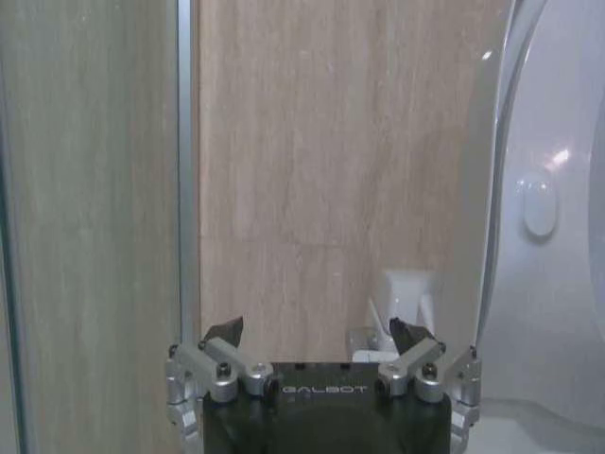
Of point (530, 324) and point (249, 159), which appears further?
point (249, 159)

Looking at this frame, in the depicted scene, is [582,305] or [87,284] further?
[87,284]

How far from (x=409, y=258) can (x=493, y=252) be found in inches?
15.01

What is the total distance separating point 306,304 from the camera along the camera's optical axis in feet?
2.272

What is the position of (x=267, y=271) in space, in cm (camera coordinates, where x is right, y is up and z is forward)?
(-8.9, -6.8, 68.6)

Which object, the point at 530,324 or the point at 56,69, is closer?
the point at 530,324

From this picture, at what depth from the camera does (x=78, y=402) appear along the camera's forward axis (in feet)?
2.174

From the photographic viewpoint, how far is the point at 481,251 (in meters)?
0.312

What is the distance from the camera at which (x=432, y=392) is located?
12.7cm

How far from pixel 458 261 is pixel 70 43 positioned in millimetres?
777

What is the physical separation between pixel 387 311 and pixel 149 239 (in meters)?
0.485

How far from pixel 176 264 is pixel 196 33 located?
0.358 m

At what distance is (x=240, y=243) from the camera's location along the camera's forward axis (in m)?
0.680

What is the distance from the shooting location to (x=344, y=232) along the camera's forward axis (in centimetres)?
68.0

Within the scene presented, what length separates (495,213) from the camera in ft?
1.023

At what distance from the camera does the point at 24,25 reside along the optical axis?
2.044 ft

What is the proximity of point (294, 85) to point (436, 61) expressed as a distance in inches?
11.75

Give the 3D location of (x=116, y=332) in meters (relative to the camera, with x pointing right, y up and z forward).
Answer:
(-0.405, -0.162, 0.653)

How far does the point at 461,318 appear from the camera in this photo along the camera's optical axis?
0.335 metres

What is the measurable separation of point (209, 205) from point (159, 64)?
23.2cm

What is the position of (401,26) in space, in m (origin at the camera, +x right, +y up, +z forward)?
(0.195, 0.317, 0.637)
